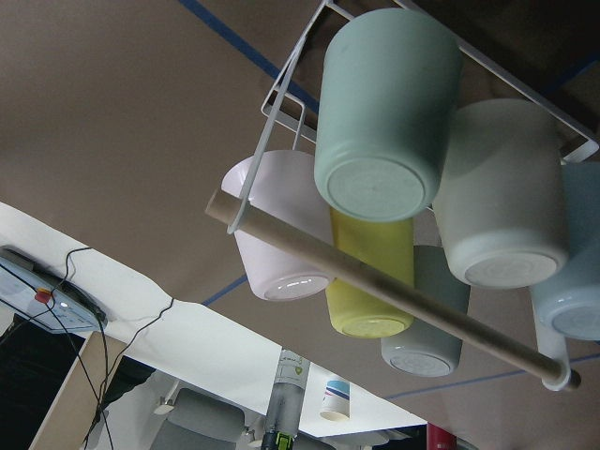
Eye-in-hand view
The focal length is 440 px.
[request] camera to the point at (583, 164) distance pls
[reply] 25.3 centimetres
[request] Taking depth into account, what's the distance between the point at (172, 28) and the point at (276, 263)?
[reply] 20.2 centimetres
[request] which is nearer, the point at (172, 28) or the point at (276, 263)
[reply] the point at (276, 263)
